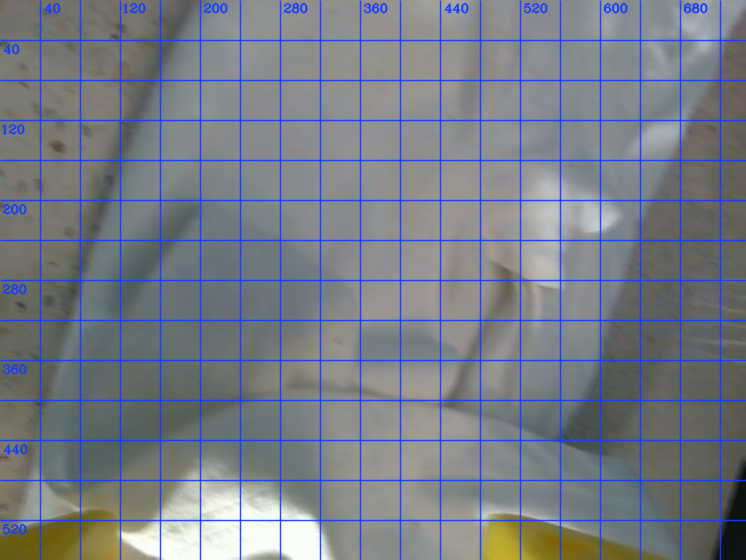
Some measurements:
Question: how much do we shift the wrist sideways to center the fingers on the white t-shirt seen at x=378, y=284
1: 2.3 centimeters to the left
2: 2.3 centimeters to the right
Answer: 2

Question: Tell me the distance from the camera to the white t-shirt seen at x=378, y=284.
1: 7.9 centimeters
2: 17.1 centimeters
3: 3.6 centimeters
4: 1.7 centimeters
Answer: 2

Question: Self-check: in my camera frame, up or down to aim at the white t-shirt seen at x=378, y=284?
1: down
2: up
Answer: 2

